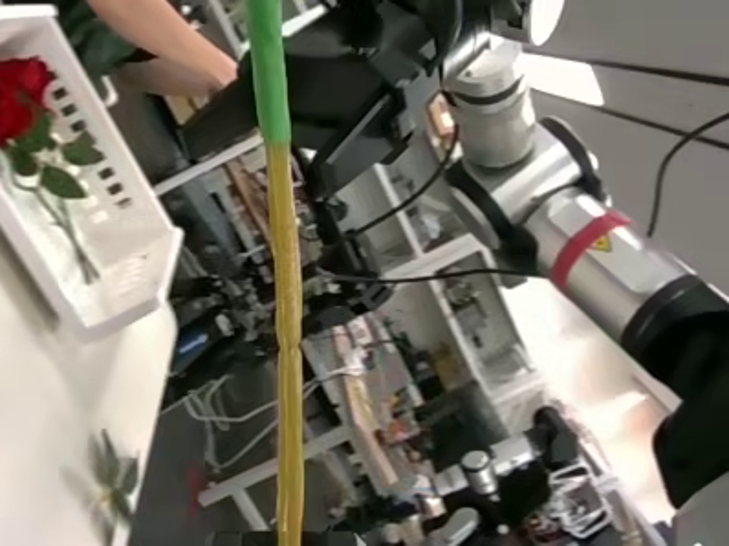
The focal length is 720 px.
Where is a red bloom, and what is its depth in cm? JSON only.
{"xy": [4, 103], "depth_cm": 76.1}
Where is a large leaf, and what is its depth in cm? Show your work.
Pixel: (54, 180)
Edge pixels: (41, 173), (85, 195)
Apparent span = √((85 - 41)² + (195 - 173)²) = 49 px
Actual span ≈ 5.9 cm
Distance = focal length · actual span / apparent span = 720 · 5.9 / 49 = 86.7 cm
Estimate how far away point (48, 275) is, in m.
0.77
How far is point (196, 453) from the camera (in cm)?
301.9
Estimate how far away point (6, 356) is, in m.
0.68
